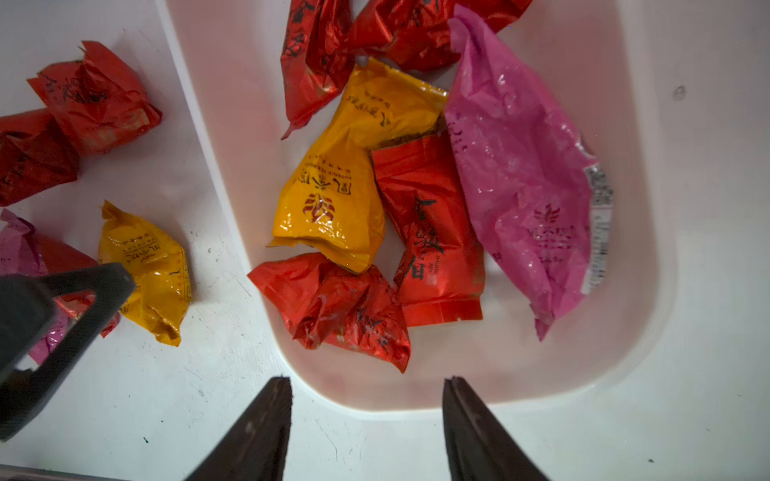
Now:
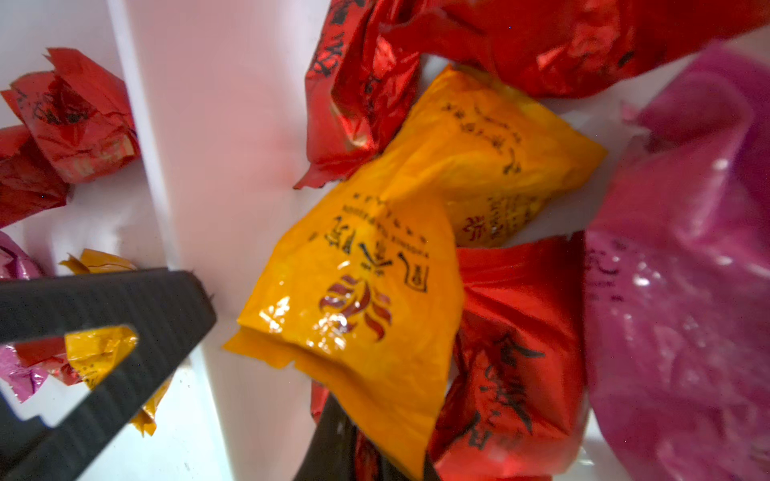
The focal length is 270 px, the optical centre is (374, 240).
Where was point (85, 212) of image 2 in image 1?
[96, 184]
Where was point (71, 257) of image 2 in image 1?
[102, 208]
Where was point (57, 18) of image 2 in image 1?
[65, 19]
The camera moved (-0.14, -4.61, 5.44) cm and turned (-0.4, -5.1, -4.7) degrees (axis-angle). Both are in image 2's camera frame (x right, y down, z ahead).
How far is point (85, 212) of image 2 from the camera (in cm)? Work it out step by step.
In image 1: (96, 184)
Lens distortion: small
Corrected for the turn = (96, 184) rotated by (0.4, 5.1, 4.7) degrees = (146, 167)
Disparity in x = 146 - 85 = 61 px
Pixels from centre = 146 - 374 = -228 px
Depth = (focal length · move right - pixels from centre · move ahead) / disparity = (270 · (-0.14) - (-228) · 5.44) / 61 = (-37.8 - (-1240.32)) / 61 = 1202.52 / 61 = 19.7 cm
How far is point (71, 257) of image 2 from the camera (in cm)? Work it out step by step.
In image 1: (102, 208)
Lens distortion: small
Corrected for the turn = (102, 208) rotated by (0.4, 5.1, 4.7) degrees = (149, 189)
Disparity in x = 149 - 71 = 78 px
Pixels from centre = 149 - 374 = -225 px
Depth = (focal length · move right - pixels from centre · move ahead) / disparity = (270 · (-0.14) - (-225) · 5.44) / 78 = (-37.8 - (-1224)) / 78 = 1186.2 / 78 = 15.2 cm
